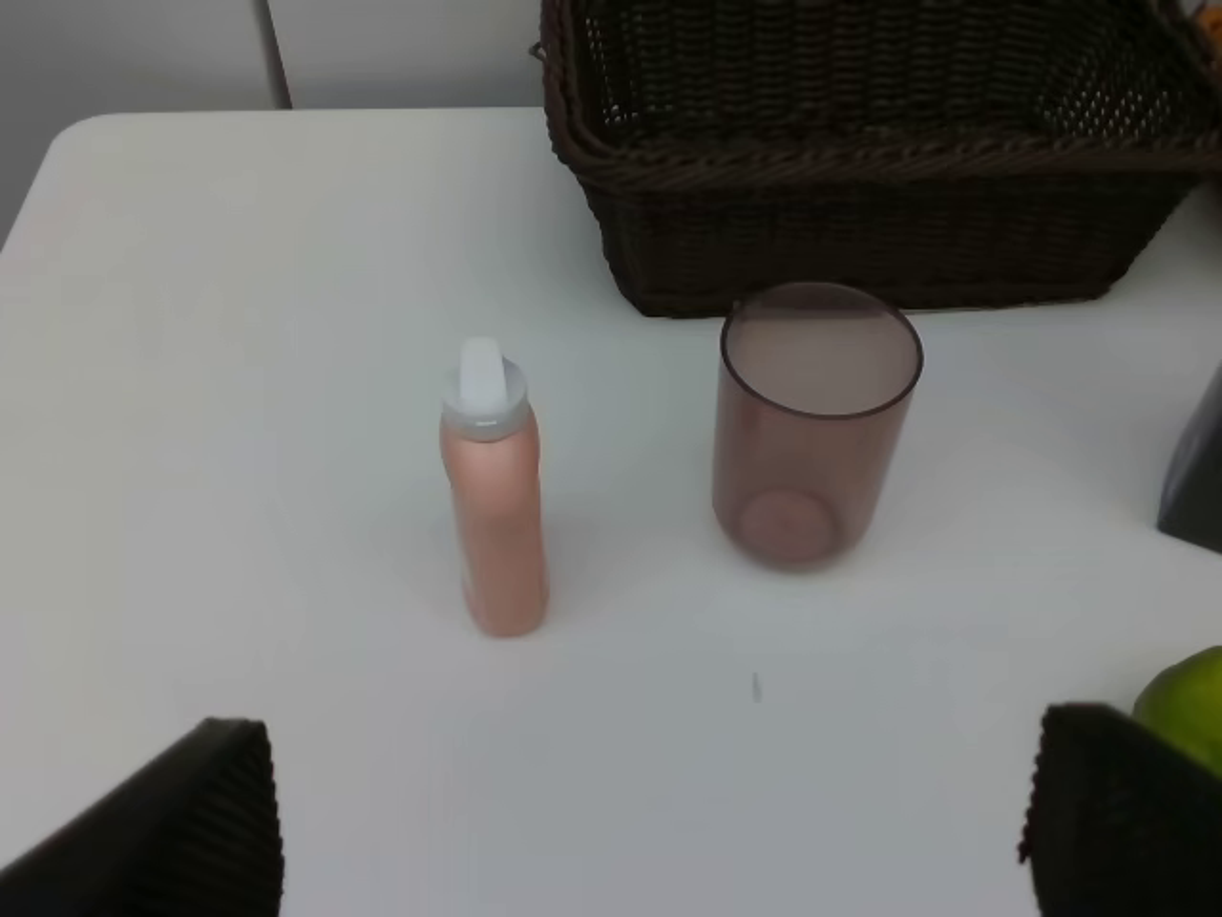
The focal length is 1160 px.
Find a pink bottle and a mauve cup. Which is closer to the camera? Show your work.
Pink bottle: at (489, 430), depth ≈ 37.1 cm
Mauve cup: at (821, 362), depth ≈ 43.9 cm
Compare the depths: 37.1 < 43.9
Closer: pink bottle
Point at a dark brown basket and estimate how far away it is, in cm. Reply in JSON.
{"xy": [940, 153], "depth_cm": 46.5}
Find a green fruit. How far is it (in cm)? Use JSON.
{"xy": [1177, 707], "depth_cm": 36.6}
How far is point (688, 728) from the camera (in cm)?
41.5
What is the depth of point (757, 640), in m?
0.440
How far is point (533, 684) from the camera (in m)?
0.427
